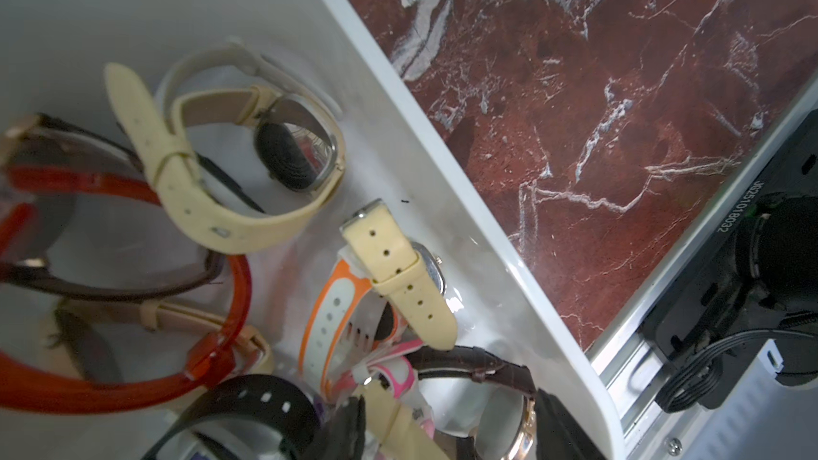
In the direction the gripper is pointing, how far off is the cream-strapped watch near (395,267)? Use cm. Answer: 2.0 cm.
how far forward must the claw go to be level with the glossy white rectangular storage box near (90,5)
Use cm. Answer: 5.9 cm.
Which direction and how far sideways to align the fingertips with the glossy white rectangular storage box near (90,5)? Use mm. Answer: Left by 115 mm.
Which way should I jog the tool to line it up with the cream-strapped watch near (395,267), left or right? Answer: Left.
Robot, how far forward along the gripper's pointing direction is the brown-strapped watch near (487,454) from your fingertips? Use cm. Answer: 2.4 cm.
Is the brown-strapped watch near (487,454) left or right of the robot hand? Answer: Right.
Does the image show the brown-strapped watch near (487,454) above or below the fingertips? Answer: Below.
